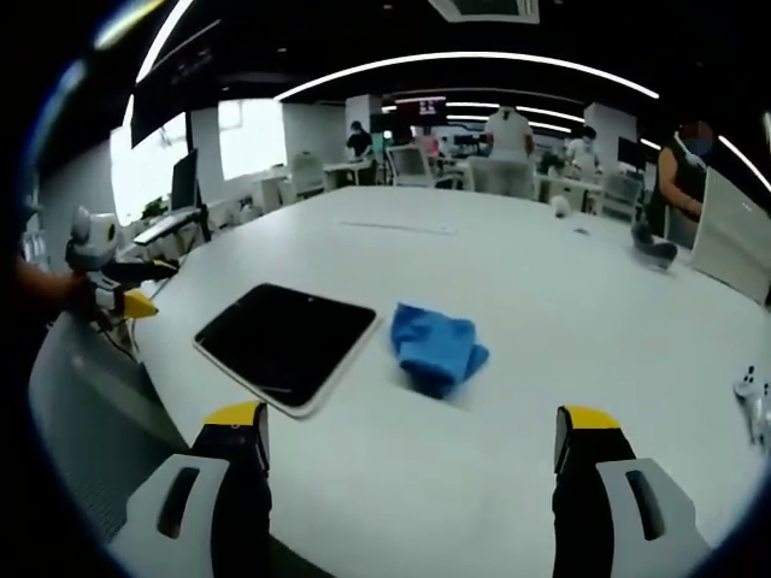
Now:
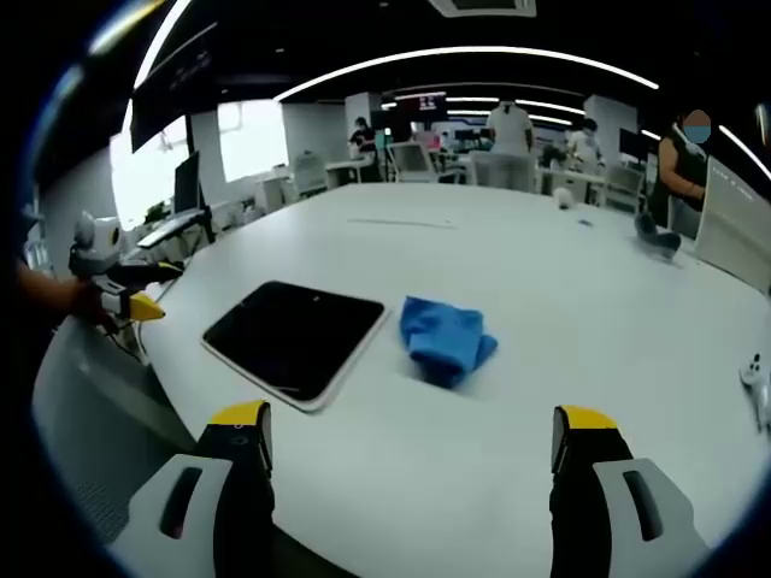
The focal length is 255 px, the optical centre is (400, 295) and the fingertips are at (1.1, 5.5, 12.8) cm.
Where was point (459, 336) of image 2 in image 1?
[450, 345]
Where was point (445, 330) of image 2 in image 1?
[435, 339]
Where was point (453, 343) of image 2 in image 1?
[444, 353]
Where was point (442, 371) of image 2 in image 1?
[432, 381]
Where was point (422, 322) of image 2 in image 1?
[413, 330]
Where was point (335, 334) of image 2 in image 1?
[327, 339]
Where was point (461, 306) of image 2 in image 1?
[453, 315]
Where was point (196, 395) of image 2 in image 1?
[188, 396]
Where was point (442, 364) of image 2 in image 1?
[432, 374]
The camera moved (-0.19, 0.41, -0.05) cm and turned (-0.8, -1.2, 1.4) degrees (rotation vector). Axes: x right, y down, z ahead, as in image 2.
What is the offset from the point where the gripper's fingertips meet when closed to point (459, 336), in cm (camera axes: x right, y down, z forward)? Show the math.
Match in image 1: (450, 345)
Lens distortion: small
Without the rotation = (450, 345) rotated by (0.8, 1.2, -1.4) degrees = (457, 340)
Disparity in y = 340 - 336 = 4 px, too small to triangulate
Depth ≈ 23.9 cm
Right of the camera ≈ 5.7 cm
Down from the camera ≈ 4.0 cm
From the fingertips = (right, down, depth) - fingertips = (5.7, 4.0, 23.9) - (1.1, 5.5, 12.8) = (4.6, -1.5, 11.1) cm
Between the fingers? no
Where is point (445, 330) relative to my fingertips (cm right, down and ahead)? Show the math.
Match in image 1: (435, 339)
Lens distortion: small
Without the rotation = (435, 339) rotated by (0.8, 1.2, -1.4) degrees = (441, 335)
Disparity in y = 335 - 330 = 5 px, too small to triangulate
Depth ≈ 25.0 cm
Right of the camera = (x - centre x) * depth / focal length = (445 - 400) * 25.0 / 255 = 4.4 cm
Down from the camera = (y - centre y) * depth / focal length = (330 - 295) * 25.0 / 255 = 3.4 cm
From the fingertips = (right, down, depth) - fingertips = (4.4, 3.4, 25.0) - (1.1, 5.5, 12.8) = (3.3, -2.1, 12.2) cm
Between the fingers? no
